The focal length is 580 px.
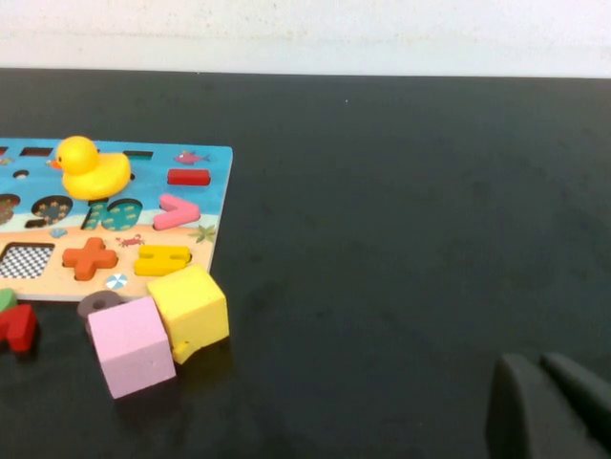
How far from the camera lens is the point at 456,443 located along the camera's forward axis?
300 mm

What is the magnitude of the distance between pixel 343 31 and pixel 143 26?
18.7cm

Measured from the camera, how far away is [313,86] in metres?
0.555

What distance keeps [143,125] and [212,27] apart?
0.414ft

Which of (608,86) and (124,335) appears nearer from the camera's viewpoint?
(124,335)

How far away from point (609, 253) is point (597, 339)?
0.078 meters

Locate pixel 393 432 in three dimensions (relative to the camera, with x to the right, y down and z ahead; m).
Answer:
(0.050, 0.102, 0.302)

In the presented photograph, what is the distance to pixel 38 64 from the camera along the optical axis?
0.572m

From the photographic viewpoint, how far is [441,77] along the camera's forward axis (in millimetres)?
573

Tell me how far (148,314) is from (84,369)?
5.7 centimetres

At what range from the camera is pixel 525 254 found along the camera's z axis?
0.394 metres

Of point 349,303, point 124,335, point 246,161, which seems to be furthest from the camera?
point 246,161

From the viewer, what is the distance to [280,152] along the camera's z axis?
47.1 cm

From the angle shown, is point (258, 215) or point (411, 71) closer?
point (258, 215)

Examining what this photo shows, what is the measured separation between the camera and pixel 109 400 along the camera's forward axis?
30.3 cm

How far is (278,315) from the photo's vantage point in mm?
348

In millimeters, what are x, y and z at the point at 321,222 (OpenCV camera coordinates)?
(17, -10, 409)

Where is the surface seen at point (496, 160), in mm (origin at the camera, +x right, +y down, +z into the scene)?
(162, -62, 472)

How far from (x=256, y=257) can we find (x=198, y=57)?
272mm

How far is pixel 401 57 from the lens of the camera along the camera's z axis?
563 millimetres

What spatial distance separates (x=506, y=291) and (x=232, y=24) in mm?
348

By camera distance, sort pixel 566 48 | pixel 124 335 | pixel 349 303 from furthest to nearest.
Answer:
pixel 566 48 > pixel 349 303 > pixel 124 335

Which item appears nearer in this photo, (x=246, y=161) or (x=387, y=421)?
(x=387, y=421)
